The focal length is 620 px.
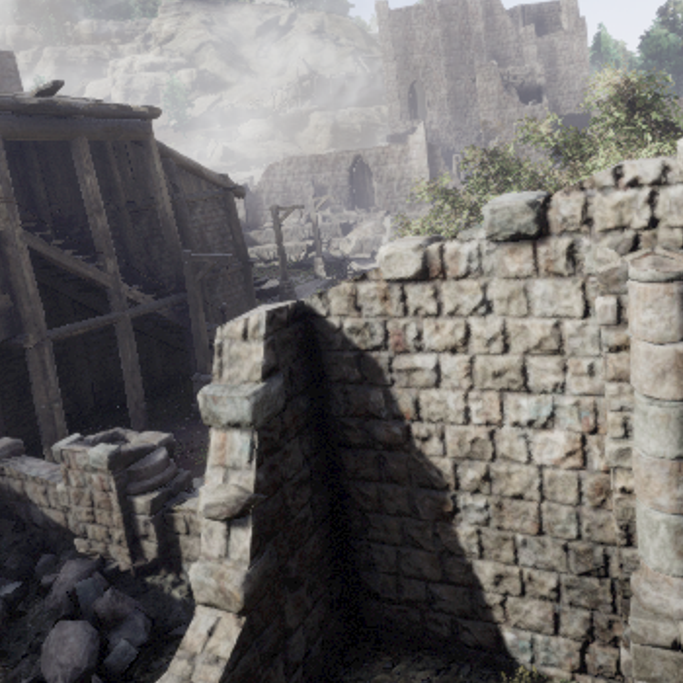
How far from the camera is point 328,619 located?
9461mm

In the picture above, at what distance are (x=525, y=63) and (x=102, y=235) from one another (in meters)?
52.8

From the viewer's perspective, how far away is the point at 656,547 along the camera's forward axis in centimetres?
656

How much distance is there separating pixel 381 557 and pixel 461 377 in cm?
315

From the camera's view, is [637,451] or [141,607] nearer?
[637,451]

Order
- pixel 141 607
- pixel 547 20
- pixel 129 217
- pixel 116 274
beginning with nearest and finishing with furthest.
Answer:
pixel 141 607
pixel 116 274
pixel 129 217
pixel 547 20

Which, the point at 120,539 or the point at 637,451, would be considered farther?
the point at 120,539

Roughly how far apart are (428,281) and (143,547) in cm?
725

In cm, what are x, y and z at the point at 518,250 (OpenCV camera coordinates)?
(206, -106, 692)

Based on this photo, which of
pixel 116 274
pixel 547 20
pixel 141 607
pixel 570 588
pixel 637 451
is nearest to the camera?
pixel 637 451

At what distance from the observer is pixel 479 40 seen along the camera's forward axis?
5757cm

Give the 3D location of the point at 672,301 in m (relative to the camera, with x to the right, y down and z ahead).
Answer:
(3.25, -0.39, 5.71)

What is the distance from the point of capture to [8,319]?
52.1 feet

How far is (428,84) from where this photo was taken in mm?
60473

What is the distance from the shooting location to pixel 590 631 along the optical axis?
7995 mm

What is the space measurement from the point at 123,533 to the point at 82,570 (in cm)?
86

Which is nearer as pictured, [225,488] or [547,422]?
[547,422]

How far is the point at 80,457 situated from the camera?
11.7 meters

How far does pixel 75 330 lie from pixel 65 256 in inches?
73.4

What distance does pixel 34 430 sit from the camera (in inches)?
735

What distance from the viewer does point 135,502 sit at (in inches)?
454

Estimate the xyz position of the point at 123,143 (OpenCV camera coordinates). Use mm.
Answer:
(-6767, -6421, 20583)

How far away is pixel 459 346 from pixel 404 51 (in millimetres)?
60350
